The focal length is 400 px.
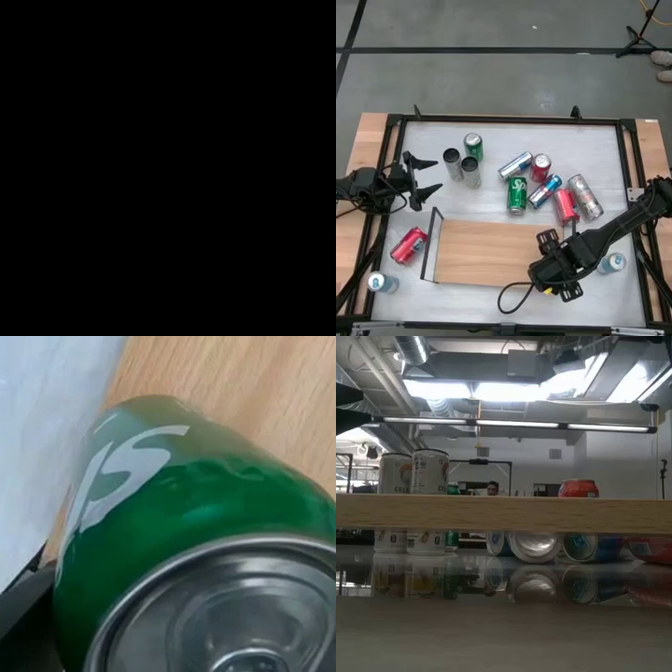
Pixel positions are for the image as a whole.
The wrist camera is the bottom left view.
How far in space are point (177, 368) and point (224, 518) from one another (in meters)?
0.125

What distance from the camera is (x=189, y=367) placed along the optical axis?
178 millimetres

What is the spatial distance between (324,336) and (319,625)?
14.1cm

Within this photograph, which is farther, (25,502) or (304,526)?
(25,502)

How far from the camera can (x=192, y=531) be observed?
0.070 m

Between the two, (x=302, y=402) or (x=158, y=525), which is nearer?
(x=158, y=525)

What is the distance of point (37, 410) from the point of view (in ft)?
0.760

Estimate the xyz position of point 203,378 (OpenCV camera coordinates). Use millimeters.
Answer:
(16, -55, 179)

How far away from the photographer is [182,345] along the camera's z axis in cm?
17.7

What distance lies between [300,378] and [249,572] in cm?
13.3

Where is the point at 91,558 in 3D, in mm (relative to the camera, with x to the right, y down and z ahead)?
(-15, 11, 77)

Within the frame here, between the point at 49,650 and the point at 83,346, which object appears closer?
the point at 49,650

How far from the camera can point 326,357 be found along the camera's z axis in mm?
176

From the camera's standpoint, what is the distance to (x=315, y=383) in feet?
0.586

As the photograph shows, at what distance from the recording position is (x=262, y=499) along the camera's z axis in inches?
2.90

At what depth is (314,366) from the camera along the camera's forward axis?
0.581ft

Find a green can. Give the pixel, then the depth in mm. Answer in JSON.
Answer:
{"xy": [201, 532], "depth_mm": 69}
